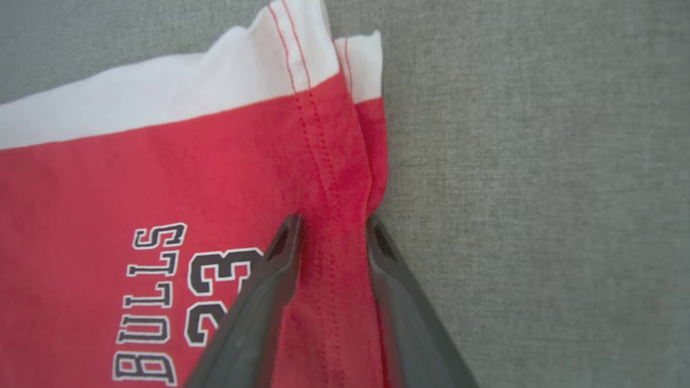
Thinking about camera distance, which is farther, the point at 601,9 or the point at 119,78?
the point at 119,78

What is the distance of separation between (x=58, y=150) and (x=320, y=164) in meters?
0.12

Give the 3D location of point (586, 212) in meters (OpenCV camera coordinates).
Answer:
(0.073, 0.006, 0.082)

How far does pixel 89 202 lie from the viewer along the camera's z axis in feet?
0.37

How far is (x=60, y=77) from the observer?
5.11 inches

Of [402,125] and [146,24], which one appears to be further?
[146,24]

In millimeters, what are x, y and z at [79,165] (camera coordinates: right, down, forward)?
(-117, -12, 113)

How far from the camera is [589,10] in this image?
8.2 centimetres

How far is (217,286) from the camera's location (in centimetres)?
9.9

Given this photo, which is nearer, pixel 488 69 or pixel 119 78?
pixel 488 69

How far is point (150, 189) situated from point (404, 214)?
10.1 centimetres

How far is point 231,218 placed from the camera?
0.10 meters

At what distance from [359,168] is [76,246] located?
12.9cm

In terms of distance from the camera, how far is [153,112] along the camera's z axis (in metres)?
0.10

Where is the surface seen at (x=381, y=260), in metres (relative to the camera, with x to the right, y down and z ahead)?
(0.010, 0.018, 0.076)

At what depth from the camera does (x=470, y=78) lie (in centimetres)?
8.9

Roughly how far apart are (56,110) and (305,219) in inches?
5.00

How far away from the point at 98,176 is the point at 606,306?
0.636 feet

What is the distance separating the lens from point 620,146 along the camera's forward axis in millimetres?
80

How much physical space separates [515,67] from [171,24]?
13.8cm

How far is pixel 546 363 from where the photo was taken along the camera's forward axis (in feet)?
0.28
